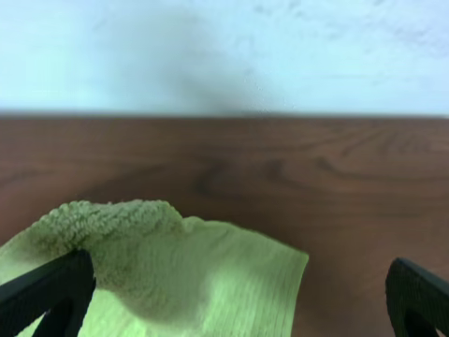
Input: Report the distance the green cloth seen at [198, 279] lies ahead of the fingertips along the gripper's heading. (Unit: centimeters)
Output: 14.1 cm
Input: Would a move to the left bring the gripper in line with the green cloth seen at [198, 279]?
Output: Yes
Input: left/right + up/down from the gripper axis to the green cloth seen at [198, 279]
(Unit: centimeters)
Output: Left by 3.8 cm; down by 14.0 cm
